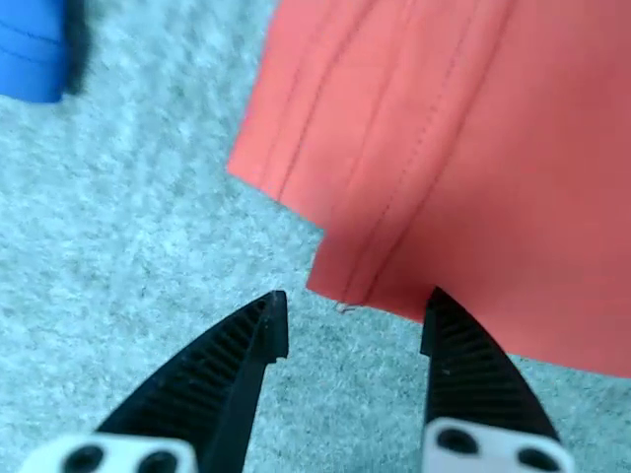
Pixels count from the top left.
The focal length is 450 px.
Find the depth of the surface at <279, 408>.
181 mm
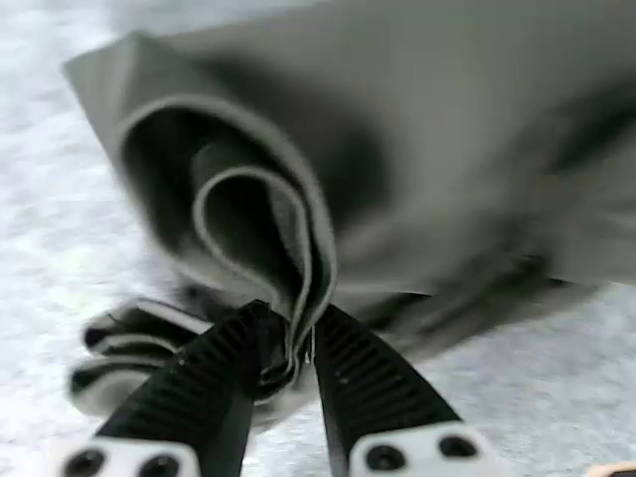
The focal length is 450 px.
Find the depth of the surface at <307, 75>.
135 mm
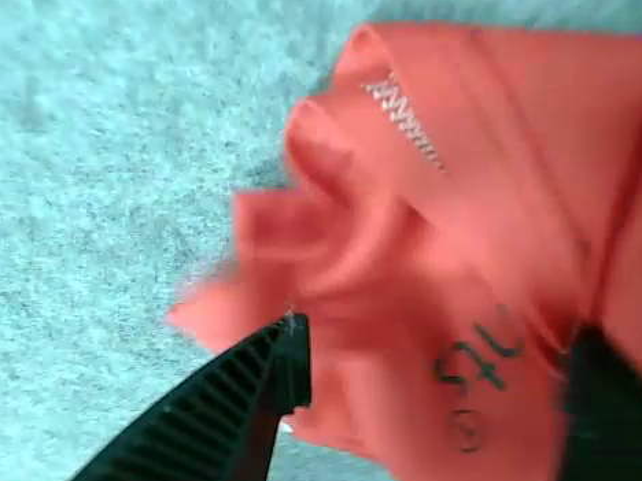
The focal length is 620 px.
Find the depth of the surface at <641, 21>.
129 mm
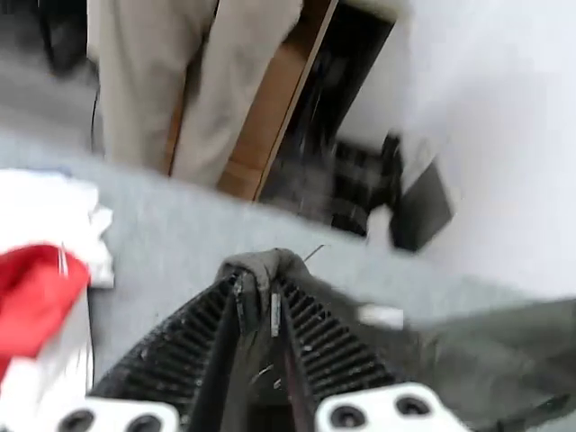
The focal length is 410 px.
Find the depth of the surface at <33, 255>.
403 mm
